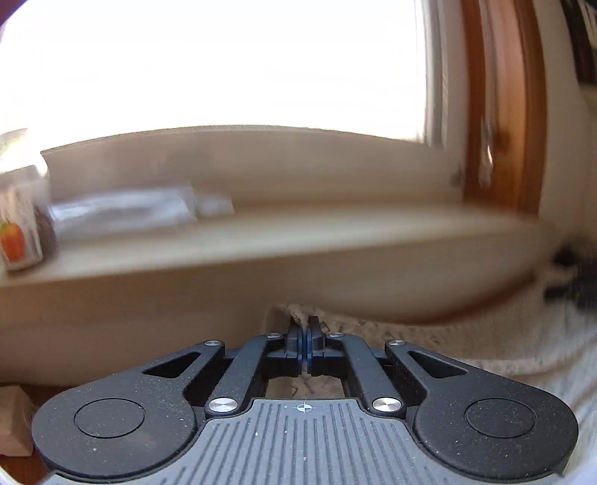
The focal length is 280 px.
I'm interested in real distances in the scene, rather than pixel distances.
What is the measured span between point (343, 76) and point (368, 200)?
0.153 metres

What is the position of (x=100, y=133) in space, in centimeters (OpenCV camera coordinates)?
(-18.9, -11.4, 19.3)

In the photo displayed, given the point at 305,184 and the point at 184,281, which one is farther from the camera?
the point at 305,184

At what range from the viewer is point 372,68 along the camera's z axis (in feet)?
0.938

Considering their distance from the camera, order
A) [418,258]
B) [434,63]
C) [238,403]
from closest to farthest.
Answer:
[238,403]
[418,258]
[434,63]

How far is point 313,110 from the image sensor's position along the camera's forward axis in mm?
281

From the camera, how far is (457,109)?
12.67 inches

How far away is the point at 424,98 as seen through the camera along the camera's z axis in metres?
0.322

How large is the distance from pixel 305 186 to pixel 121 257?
19.5cm

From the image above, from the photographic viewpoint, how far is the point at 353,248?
0.166 metres

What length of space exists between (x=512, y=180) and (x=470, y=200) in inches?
3.15

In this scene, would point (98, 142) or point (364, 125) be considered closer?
point (98, 142)

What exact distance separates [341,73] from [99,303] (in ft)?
1.054

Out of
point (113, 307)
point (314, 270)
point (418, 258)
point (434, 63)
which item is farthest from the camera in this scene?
point (434, 63)

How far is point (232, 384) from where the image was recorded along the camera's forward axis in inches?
2.70

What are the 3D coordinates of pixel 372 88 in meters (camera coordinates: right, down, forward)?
(0.084, -0.206, 0.296)

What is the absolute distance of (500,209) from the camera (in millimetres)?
320

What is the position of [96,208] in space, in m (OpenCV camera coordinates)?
(-0.141, -0.032, 0.152)

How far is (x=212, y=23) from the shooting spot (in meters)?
0.196

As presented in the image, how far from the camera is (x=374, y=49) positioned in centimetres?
27.7

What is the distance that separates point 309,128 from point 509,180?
0.280 m

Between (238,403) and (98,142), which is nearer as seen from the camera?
(238,403)

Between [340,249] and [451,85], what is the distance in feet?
1.101
